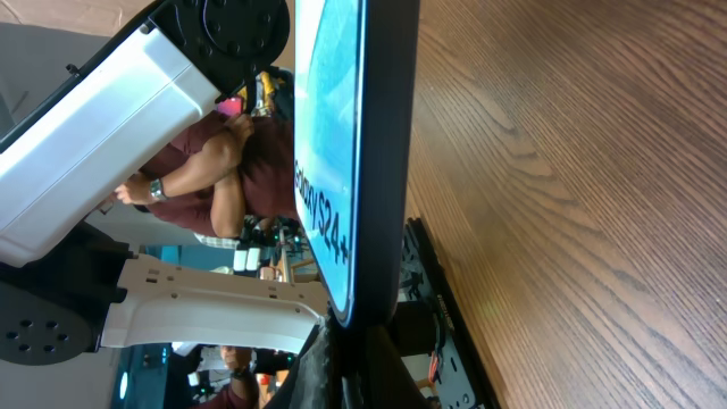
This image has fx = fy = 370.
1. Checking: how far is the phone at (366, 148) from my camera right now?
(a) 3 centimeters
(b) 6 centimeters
(b) 6 centimeters
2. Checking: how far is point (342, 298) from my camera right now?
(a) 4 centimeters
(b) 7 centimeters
(b) 7 centimeters
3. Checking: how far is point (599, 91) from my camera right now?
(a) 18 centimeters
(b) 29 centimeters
(b) 29 centimeters
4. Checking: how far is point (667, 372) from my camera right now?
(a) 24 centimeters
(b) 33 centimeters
(a) 24 centimeters
